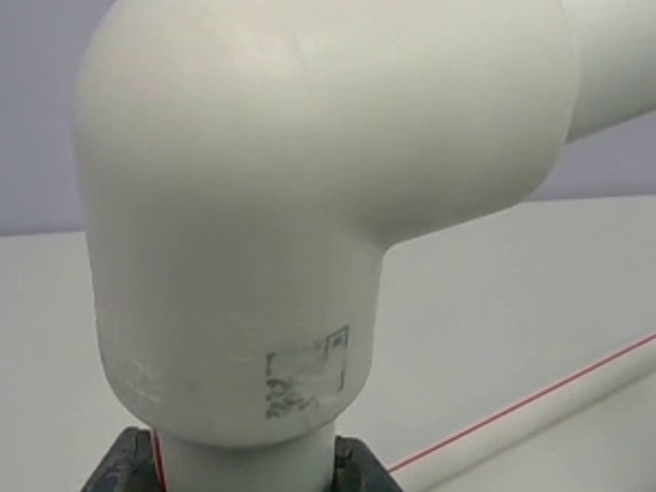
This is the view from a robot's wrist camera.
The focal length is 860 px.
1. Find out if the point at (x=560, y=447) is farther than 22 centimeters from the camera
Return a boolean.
True
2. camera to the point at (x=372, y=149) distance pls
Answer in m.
Approximately 0.08 meters.
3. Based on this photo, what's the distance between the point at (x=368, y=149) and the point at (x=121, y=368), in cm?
Approximately 4 centimeters.
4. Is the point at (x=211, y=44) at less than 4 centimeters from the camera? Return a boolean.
False
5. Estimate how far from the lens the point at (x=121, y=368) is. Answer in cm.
Approximately 9 centimeters.
